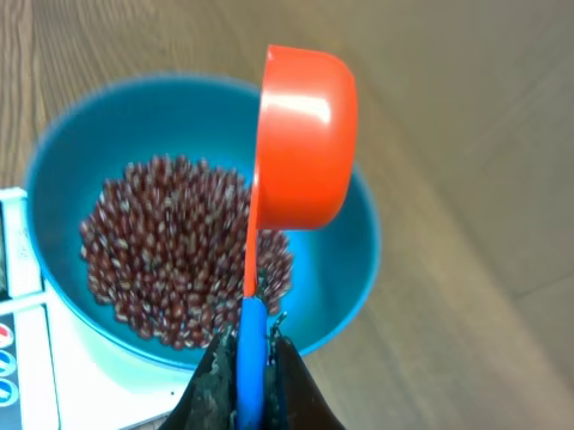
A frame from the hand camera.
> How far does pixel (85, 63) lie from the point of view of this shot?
Seen from the camera, pixel (85, 63) lies at a depth of 34.3 cm.
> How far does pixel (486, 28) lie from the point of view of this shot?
Seen from the camera, pixel (486, 28) lies at a depth of 37.0 cm.
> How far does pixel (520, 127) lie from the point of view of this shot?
Seen from the camera, pixel (520, 127) lies at a depth of 35.3 cm.
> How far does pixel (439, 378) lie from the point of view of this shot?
Seen from the camera, pixel (439, 378) lies at a depth of 29.5 cm.
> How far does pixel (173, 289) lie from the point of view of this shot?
Seen from the camera, pixel (173, 289) lies at a depth of 20.6 cm.
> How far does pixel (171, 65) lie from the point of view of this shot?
Seen from the camera, pixel (171, 65) lies at a depth of 38.5 cm.
